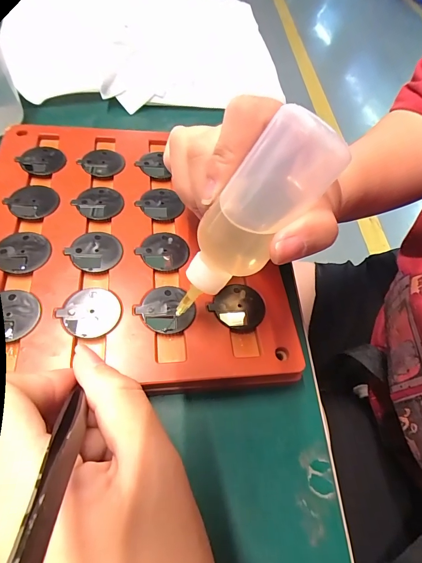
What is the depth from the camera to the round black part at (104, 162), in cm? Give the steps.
Edges: (77, 163), (125, 163)
Real span across the line of sight ≈ 3.3 cm
Span in pixels = 125 − 77 = 48 px
Focal length ≈ 330 px
Distance = focal length × real span / span in pixels = 330 × 3.3 / 48 = 22.7 cm
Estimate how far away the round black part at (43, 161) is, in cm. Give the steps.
Edges: (14, 160), (66, 160)
Real span across the line of sight ≈ 3.6 cm
Span in pixels = 66 − 14 = 52 px
Distance = focal length × real span / span in pixels = 330 × 3.6 / 52 = 22.8 cm
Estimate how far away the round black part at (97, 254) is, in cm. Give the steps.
Edges: (63, 252), (123, 252)
Real span across the line of sight ≈ 3.5 cm
Span in pixels = 123 − 63 = 60 px
Distance = focal length × real span / span in pixels = 330 × 3.5 / 60 = 19.2 cm
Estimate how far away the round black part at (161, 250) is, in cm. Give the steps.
Edges: (134, 252), (189, 252)
Real span across the line of sight ≈ 3.3 cm
Span in pixels = 189 − 134 = 55 px
Distance = focal length × real span / span in pixels = 330 × 3.3 / 55 = 19.8 cm
